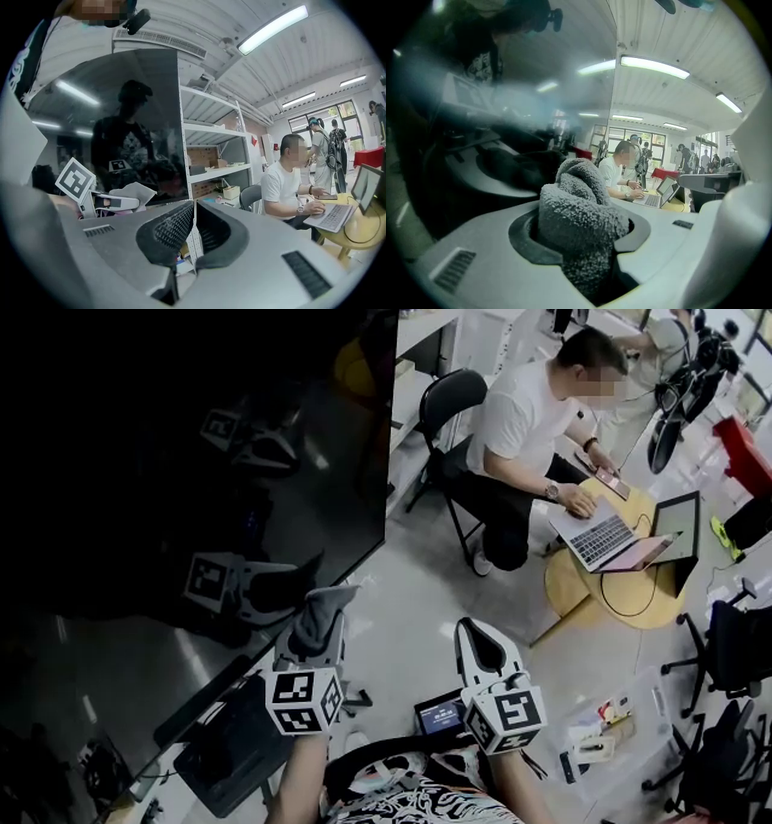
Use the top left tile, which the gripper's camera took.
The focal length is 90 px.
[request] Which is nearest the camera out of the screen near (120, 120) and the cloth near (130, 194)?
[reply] The cloth, it seems.
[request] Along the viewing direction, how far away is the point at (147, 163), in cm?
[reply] Around 25.2 centimetres.
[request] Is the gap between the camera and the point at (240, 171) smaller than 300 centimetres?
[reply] yes
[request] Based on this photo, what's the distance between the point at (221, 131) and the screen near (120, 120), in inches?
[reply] 36.7 inches or so.
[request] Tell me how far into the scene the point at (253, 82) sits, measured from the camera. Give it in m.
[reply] 1.689 metres.
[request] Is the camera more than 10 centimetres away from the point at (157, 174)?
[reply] yes
